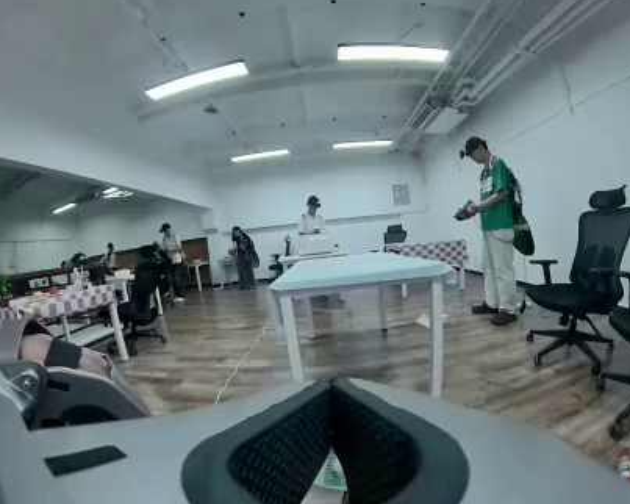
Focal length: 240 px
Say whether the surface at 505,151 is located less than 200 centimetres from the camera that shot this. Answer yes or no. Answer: no
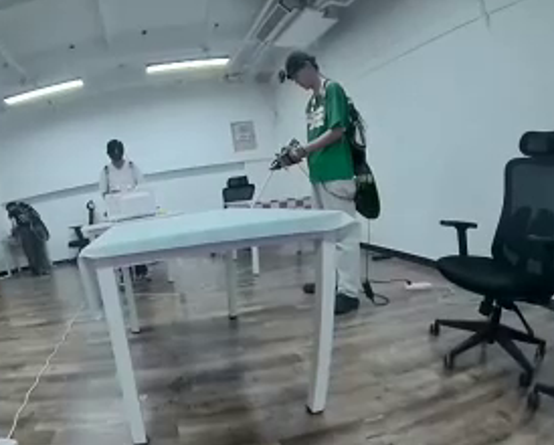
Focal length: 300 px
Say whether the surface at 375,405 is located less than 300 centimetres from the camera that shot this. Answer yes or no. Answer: yes
